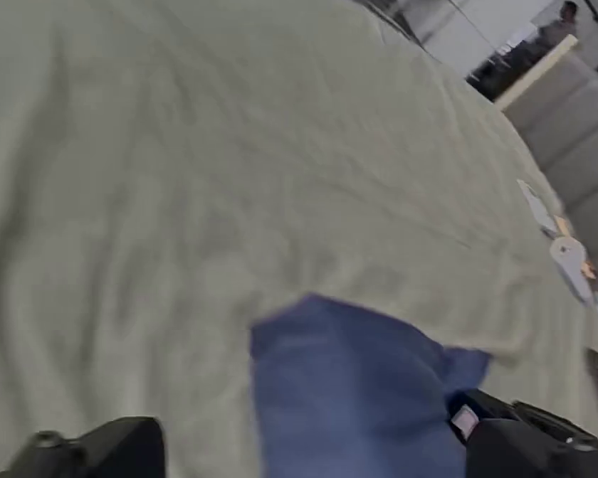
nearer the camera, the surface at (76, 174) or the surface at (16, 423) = surface at (16, 423)
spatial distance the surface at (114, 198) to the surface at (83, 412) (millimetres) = 119
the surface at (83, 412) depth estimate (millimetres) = 147
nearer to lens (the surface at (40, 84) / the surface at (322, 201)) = surface at (40, 84)
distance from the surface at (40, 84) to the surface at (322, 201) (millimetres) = 233
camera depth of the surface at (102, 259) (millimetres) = 191
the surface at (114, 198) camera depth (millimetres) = 216
